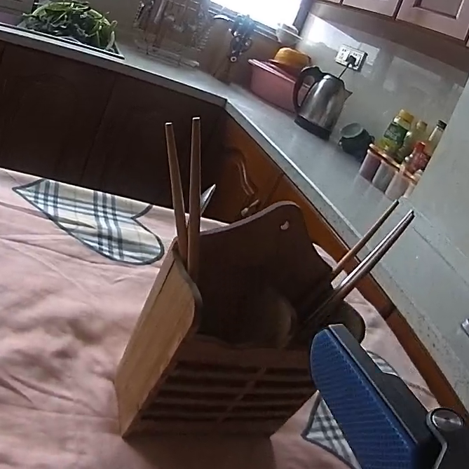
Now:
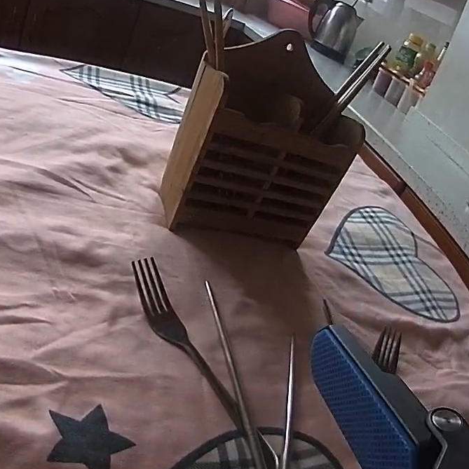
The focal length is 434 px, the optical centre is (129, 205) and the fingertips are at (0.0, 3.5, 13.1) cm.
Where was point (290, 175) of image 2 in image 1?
[269, 385]
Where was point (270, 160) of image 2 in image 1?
[246, 377]
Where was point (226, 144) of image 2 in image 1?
[194, 369]
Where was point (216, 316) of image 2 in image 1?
out of view
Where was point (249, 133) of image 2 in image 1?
[223, 356]
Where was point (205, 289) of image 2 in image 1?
out of view
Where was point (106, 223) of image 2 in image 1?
[48, 440]
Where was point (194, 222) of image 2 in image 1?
[152, 431]
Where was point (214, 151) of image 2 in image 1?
[178, 376]
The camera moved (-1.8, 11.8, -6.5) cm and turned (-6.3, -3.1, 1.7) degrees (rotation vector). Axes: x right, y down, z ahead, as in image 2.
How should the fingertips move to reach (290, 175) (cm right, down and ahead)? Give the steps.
Match in image 1: (269, 385)
Lens distortion: too large to triangulate
Depth by eye ≈ 34.7 cm
Right of the camera ≈ 13.5 cm
Down from the camera ≈ -2.5 cm
Offset = (right, down, depth) − fingertips = (13.5, -2.5, 34.7) − (0.0, 3.5, 13.1) = (13.5, -6.0, 21.6) cm
Between the fingers? no
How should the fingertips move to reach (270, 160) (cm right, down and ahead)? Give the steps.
Match in image 1: (246, 377)
Lens distortion: too large to triangulate
Depth by eye ≈ 33.7 cm
Right of the camera ≈ 11.4 cm
Down from the camera ≈ -3.6 cm
Offset = (right, down, depth) − fingertips = (11.4, -3.6, 33.7) − (0.0, 3.5, 13.1) = (11.4, -7.1, 20.6) cm
Between the fingers? no
